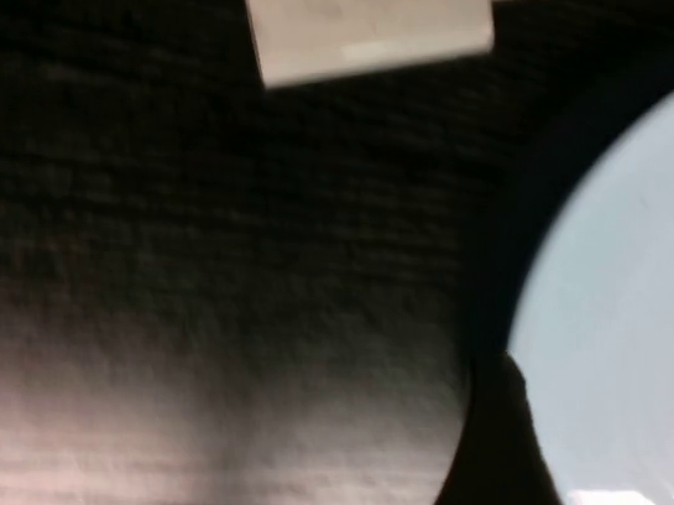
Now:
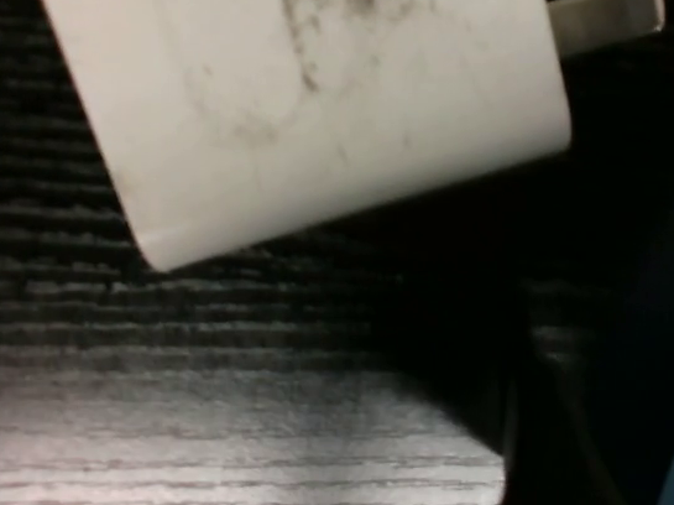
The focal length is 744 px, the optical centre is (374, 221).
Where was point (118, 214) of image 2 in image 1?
[213, 75]
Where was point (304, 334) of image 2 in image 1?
[316, 168]
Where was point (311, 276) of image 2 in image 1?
[324, 132]
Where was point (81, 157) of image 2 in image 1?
[194, 37]
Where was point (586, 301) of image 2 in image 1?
[488, 170]
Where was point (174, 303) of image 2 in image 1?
[238, 138]
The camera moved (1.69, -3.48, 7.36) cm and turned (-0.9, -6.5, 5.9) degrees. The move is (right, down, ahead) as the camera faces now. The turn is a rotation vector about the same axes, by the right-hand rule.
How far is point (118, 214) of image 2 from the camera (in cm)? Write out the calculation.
Same point in image 1: (213, 75)
Lens distortion: small
Corrected for the turn = (213, 75) rotated by (0.9, 6.5, -5.9) degrees = (285, 78)
Disparity in x = 285 - 118 = 167 px
Pixels from centre = 285 - 374 = -89 px
Depth = (focal length × move right - pixels from centre × move ahead) / disparity = (744 × 1.69 - (-89) × 7.36) / 167 = (1257.36 - (-655.04)) / 167 = 1912.4 / 167 = 11.5 cm
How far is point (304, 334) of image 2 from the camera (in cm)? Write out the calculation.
Same point in image 1: (316, 168)
Lens distortion: small
Corrected for the turn = (316, 168) rotated by (0.9, 6.5, -5.9) degrees = (395, 158)
Disparity in y = 158 - 334 = -176 px
Pixels from centre = 158 - 221 = -63 px
Depth = (focal length × move down - pixels from centre × move ahead) / disparity = (744 × (-3.48) - (-63) × 7.36) / (-176) = (-2589.12 - (-463.68)) / (-176) = -2125.44 / (-176) = 12.1 cm
